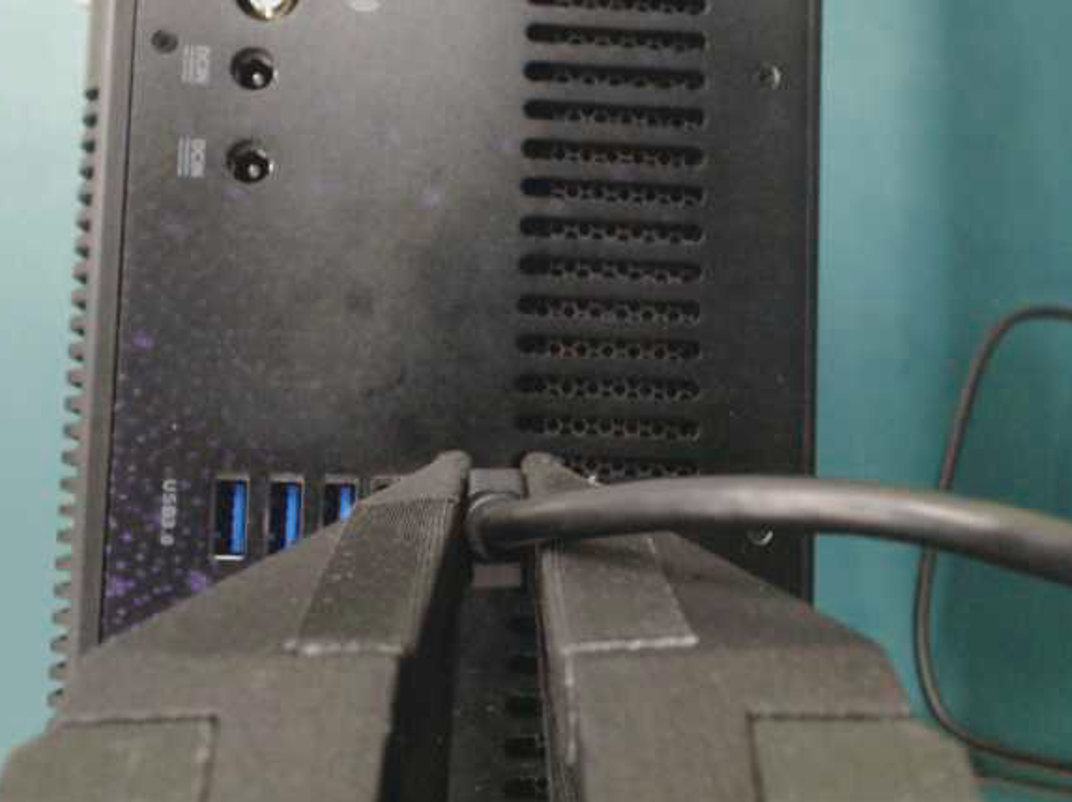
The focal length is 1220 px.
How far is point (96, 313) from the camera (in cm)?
18.9
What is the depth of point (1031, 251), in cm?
37.9
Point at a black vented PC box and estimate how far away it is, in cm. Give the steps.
Pixel: (393, 232)
Edges: (73, 328), (812, 328)
Size in pixels = 812 - 73 = 739 px
Physical size ≈ 11.8 cm
Depth = focal length · physical size / size in pixels = 1220 · 11.8 / 739 = 19.5 cm
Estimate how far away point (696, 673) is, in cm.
8.6
